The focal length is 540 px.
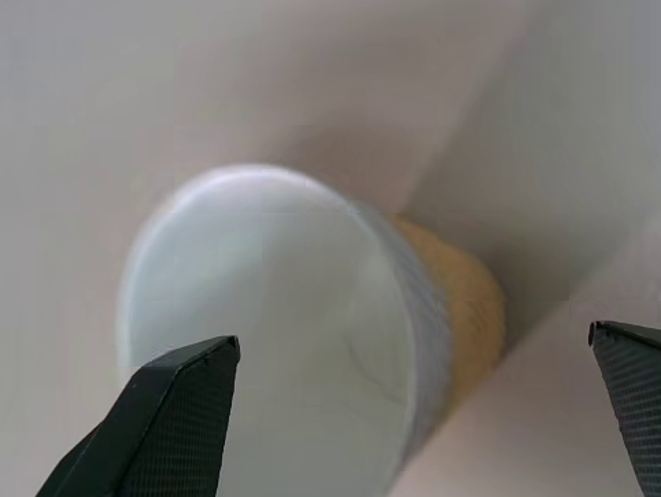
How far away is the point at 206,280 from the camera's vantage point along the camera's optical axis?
0.429 ft

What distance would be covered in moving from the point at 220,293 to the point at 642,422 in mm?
94

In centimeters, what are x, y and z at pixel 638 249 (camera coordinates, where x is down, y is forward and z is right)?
(0.0, 14.7, 8.5)

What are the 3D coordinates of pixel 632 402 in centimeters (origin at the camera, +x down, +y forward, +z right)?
(2.6, 8.7, 5.1)

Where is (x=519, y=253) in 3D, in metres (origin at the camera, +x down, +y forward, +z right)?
(0.002, 0.161, 0.057)

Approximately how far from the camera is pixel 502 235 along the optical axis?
0.164 metres

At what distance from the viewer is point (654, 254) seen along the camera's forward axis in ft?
0.475

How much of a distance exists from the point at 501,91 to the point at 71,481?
15.2cm

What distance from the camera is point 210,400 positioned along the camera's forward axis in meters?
0.087

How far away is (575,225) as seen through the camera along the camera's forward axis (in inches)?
6.09

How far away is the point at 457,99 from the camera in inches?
6.80

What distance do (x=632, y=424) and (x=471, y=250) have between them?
87 mm

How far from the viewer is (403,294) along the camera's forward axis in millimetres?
100

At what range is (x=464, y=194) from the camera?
171 mm

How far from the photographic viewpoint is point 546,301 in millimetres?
156

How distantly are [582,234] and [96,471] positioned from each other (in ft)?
0.456

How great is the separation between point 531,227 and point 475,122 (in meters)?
0.037
